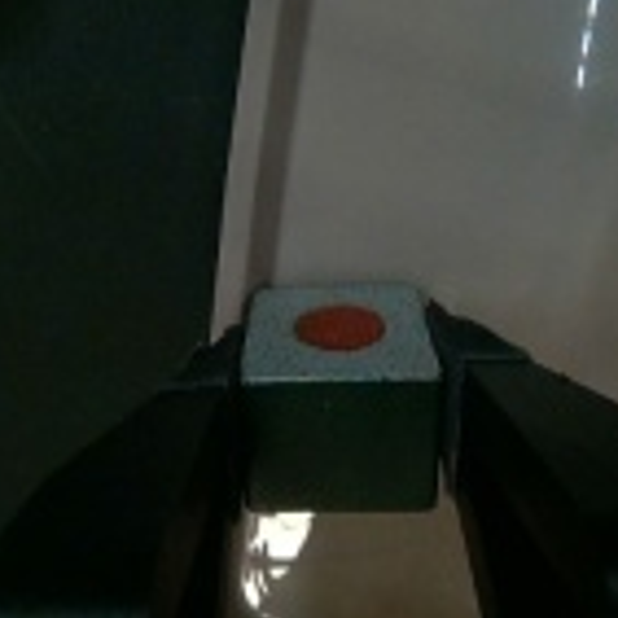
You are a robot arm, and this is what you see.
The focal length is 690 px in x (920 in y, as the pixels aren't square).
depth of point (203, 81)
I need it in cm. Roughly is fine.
Roughly 15 centimeters.
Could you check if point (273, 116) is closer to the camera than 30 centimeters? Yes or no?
yes
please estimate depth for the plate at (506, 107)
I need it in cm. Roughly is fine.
Depth: 15 centimeters.
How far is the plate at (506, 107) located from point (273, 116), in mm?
They're about 51 millimeters apart.
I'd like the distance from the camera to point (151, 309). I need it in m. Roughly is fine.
Point (151, 309) sits about 0.17 meters away.
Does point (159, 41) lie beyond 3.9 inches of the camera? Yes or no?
yes
